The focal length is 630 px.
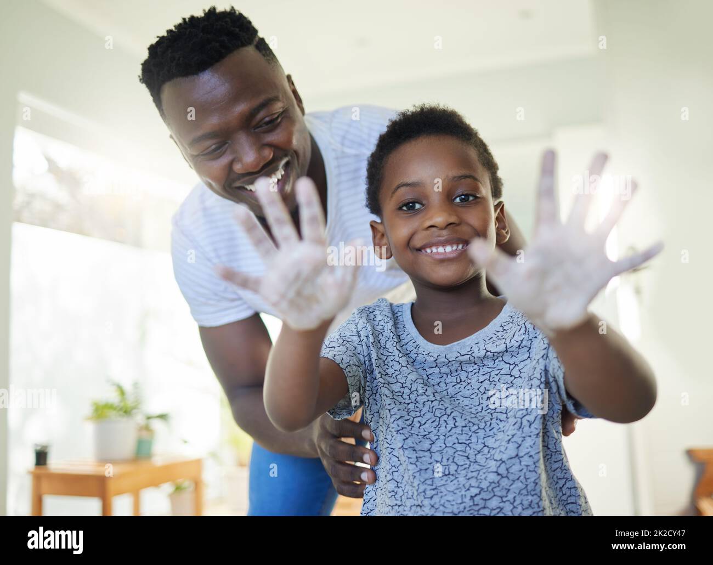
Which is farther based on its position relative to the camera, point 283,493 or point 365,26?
point 365,26

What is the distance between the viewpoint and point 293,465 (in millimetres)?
1020

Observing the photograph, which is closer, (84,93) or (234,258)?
(234,258)

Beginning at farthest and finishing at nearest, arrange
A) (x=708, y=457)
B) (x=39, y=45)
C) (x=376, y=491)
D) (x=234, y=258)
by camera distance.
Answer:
1. (x=39, y=45)
2. (x=708, y=457)
3. (x=234, y=258)
4. (x=376, y=491)

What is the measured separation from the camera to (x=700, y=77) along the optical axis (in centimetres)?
152

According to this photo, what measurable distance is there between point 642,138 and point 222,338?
1.26m

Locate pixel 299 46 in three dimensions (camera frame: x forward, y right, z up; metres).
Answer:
(1.92, -0.17, 0.72)

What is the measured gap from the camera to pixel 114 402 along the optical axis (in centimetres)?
223

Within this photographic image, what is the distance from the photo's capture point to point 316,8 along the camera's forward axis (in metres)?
1.85

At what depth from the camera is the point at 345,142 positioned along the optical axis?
3.29 ft

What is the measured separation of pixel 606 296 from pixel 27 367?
194 centimetres

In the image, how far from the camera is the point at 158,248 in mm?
2545

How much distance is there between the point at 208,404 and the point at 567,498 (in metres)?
2.31

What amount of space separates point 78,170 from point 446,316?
1.82m

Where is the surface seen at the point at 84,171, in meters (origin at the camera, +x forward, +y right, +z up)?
(2.17, -0.94, 0.38)

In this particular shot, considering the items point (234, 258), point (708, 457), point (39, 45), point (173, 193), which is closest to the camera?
point (234, 258)

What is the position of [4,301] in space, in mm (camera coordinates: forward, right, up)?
(1752, -981, -53)

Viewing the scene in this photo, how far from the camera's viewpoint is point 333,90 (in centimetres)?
225

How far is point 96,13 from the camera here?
5.94ft

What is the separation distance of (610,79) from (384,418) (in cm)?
144

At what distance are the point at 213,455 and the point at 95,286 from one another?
89 cm

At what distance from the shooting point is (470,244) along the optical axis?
2.11 feet

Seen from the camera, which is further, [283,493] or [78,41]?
[78,41]
